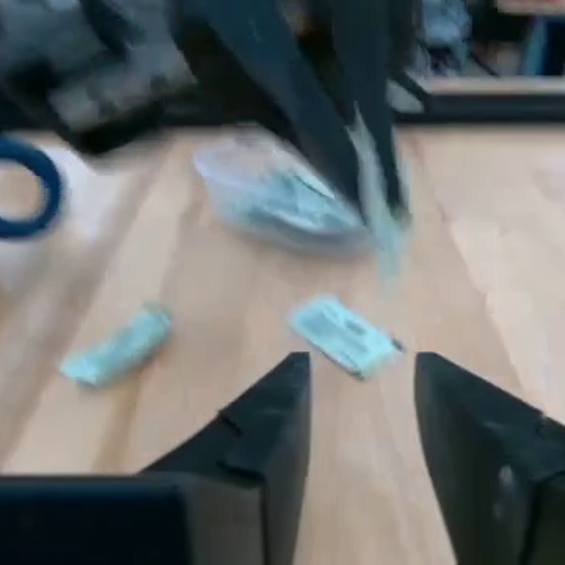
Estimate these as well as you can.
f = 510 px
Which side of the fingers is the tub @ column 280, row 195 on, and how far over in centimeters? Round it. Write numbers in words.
left three centimetres

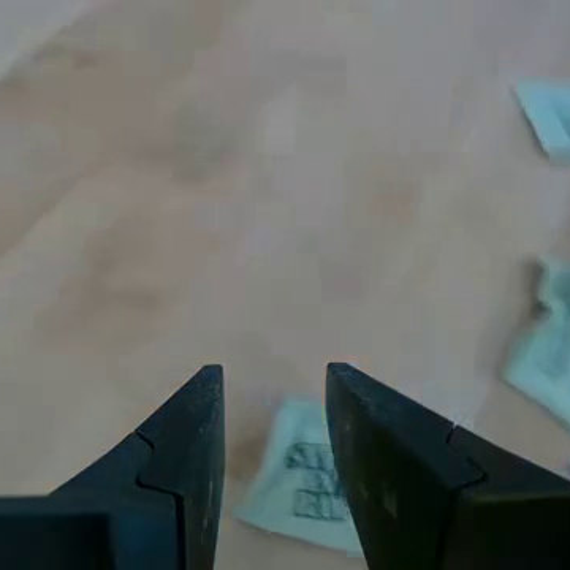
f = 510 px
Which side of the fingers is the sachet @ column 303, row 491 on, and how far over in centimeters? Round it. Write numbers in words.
right one centimetre

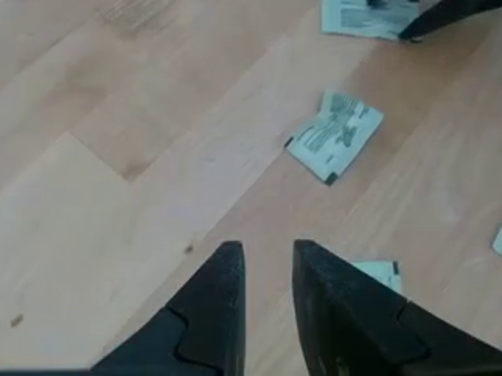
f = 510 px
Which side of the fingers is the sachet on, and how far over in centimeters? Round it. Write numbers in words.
right eight centimetres

